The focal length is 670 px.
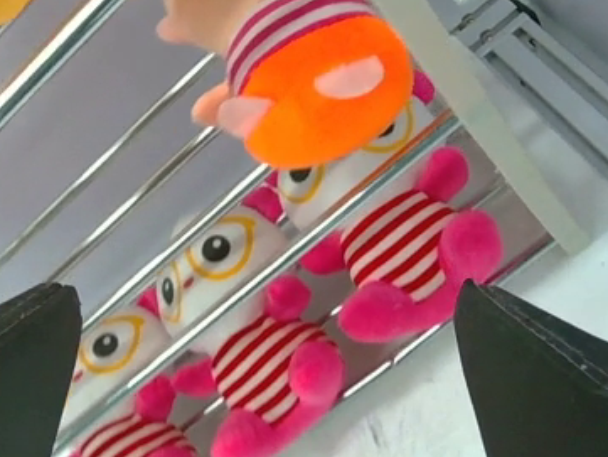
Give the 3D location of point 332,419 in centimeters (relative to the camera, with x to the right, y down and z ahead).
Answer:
(2.1, 14.2, 50.2)

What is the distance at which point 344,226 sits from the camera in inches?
17.69

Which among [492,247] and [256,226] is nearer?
[492,247]

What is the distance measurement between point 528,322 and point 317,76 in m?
0.19

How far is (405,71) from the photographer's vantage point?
0.953ft

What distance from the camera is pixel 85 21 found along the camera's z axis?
207 millimetres

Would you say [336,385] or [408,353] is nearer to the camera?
[336,385]

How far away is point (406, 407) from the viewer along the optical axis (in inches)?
18.70

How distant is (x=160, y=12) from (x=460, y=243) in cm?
28.5

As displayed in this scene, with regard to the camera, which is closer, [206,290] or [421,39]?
[421,39]

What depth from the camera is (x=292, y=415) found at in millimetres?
447

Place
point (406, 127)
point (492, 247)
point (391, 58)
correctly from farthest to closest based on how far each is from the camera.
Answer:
point (406, 127) > point (492, 247) > point (391, 58)

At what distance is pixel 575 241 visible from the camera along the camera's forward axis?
43.6cm

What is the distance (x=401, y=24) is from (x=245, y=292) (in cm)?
15.9

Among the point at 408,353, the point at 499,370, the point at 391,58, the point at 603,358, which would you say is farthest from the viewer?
the point at 408,353

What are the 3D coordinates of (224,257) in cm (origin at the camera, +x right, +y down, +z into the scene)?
(-5.6, 2.0, 46.6)

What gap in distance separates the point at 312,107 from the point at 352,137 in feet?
0.09

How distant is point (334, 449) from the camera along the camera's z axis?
0.49m

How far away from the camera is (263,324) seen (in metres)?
0.46

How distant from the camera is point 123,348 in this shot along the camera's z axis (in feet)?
1.69

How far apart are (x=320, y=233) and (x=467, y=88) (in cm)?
9.9

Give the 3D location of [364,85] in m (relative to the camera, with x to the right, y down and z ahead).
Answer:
(0.026, -0.061, 0.283)

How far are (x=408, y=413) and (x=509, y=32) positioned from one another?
331mm
